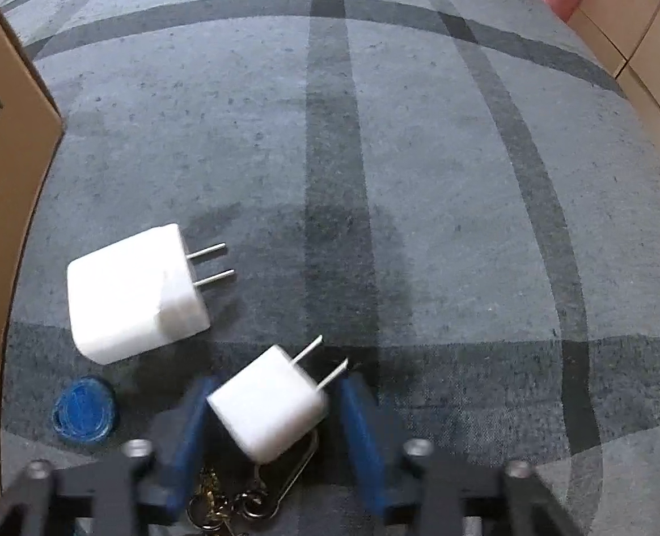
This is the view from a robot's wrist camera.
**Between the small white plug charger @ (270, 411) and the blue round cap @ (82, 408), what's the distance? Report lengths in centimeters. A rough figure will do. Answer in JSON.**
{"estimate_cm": 8}

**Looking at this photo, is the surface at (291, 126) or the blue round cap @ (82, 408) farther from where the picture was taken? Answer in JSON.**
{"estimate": "surface at (291, 126)"}

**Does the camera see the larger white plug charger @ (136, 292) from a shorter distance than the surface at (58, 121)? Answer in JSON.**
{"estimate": true}

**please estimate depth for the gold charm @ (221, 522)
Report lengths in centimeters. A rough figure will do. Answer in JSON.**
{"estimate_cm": 10}

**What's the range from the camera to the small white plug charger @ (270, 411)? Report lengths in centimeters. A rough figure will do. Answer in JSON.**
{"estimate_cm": 10}

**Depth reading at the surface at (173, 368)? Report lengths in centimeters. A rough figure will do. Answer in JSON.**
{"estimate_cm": 12}

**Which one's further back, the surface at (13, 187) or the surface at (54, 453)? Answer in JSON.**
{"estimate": "surface at (13, 187)"}

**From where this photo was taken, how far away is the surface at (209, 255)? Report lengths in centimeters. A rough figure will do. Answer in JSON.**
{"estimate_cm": 14}

